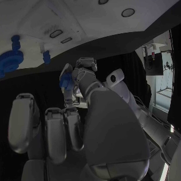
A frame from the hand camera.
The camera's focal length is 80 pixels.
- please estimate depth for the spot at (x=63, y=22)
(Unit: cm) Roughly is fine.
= 10
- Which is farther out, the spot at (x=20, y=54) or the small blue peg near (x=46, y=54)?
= small blue peg near (x=46, y=54)
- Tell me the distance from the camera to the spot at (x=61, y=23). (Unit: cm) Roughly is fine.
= 10
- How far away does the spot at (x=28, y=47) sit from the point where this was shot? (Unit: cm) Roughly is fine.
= 12
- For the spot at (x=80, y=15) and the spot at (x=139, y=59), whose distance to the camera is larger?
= spot at (x=139, y=59)
